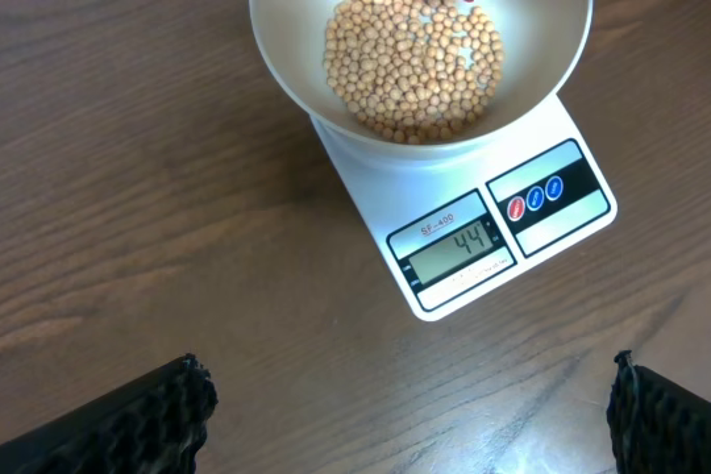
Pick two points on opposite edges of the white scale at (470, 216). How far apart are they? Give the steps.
Real size ≈ 15.1 cm
Edges: (367, 224), (569, 116)
Size in the image = √((569 − 367)² + (224 − 116)²) = 229 px
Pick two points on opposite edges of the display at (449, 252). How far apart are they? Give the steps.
Real size ≈ 5.1 cm
Edges: (415, 270), (486, 233)
Size in the image = √((486 − 415)² + (270 − 233)²) = 80 px
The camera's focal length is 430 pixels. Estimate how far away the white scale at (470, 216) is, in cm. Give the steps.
Distance from the camera = focal length × real size / size in the image = 430 × 15.1 / 229 = 28.4 cm
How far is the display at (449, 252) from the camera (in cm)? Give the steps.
Distance from the camera = focal length × real size / size in the image = 430 × 5.1 / 80 = 27.4 cm
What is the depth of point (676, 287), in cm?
28.4
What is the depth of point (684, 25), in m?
0.315
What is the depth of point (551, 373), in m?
0.276
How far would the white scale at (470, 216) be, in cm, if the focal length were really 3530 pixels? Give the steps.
Distance from the camera = focal length × real size / size in the image = 3530 × 15.1 / 229 = 232.8 cm
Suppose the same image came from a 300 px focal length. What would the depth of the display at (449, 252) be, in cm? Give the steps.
Distance from the camera = focal length × real size / size in the image = 300 × 5.1 / 80 = 19.1 cm
